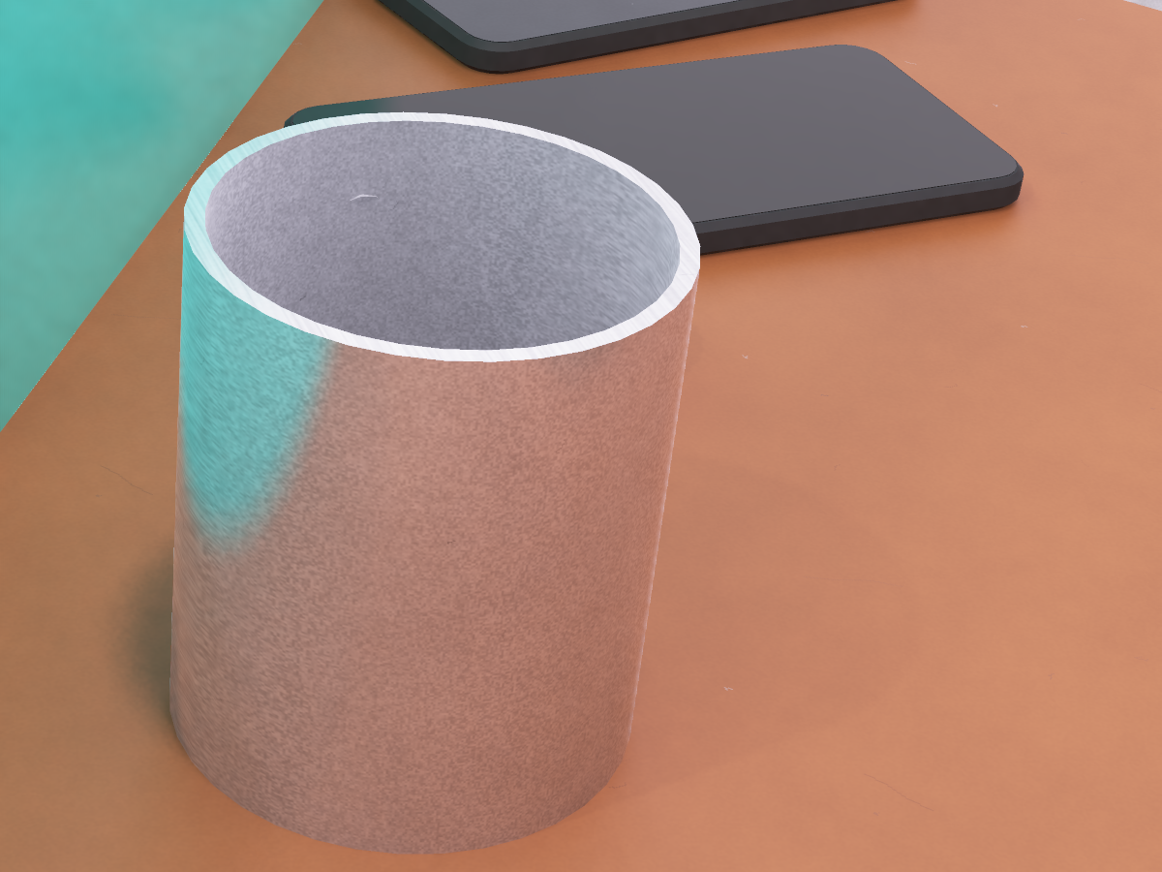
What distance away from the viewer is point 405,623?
37.7 centimetres

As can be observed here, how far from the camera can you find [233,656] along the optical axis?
0.393m

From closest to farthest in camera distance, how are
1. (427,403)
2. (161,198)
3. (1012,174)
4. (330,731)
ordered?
(427,403), (330,731), (161,198), (1012,174)

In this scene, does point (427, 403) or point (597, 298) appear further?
point (597, 298)

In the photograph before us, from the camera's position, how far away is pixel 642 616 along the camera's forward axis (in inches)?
16.07

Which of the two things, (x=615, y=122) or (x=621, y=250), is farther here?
(x=615, y=122)

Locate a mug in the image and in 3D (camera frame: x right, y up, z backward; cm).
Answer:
(418, 490), at (-2.2, -0.8, -36.5)

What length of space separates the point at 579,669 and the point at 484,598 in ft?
0.083

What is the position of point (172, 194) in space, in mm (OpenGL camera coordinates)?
(-87, 51, -565)

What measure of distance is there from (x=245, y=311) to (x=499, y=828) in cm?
9.3

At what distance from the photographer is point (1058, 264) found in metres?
0.585

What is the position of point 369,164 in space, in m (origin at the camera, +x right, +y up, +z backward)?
(-0.033, 0.043, -0.415)

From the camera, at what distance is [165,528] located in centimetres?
46.5

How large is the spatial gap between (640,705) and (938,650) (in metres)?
0.057

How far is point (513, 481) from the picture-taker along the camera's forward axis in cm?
36.7

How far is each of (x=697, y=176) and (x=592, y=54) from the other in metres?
0.077

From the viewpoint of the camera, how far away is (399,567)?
14.64 inches

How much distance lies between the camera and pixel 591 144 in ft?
1.942
